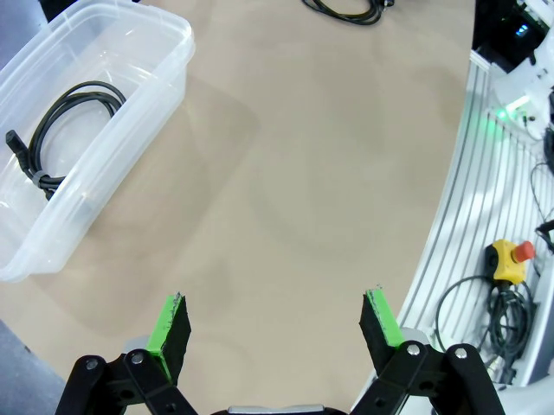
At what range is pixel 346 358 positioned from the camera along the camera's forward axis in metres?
0.328

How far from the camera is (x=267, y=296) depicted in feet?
1.102

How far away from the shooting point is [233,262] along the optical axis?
34.1 cm

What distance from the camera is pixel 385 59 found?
0.465 m

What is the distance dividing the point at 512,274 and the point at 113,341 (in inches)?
26.32

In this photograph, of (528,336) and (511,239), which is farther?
(511,239)

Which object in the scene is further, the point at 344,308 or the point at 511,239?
the point at 511,239

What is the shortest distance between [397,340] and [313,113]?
1.180ft

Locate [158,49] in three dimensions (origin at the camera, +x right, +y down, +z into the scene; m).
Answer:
(-0.147, -0.203, 0.336)

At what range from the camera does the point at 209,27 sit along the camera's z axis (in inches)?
17.02

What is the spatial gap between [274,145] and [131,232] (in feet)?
0.667

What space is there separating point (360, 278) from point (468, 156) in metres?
0.476

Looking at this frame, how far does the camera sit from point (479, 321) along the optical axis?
1.692ft

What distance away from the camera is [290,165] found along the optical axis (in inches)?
15.08

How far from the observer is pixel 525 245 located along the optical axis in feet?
1.516

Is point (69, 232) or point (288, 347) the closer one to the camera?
point (69, 232)

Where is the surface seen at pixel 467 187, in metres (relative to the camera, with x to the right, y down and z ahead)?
(0.416, -0.055, 0.592)

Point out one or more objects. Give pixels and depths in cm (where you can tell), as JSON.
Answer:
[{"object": "clear plastic bin", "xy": [147, 96]}, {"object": "emergency stop button", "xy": [512, 258], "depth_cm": 49.1}]
